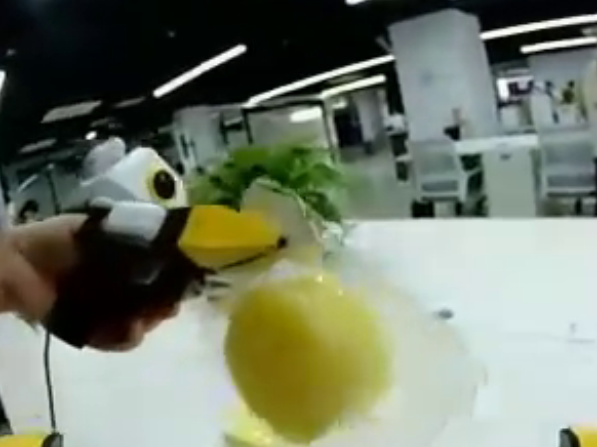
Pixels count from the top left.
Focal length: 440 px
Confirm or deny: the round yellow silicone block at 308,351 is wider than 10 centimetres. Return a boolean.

False

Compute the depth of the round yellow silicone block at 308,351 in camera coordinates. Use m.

~0.166 metres.

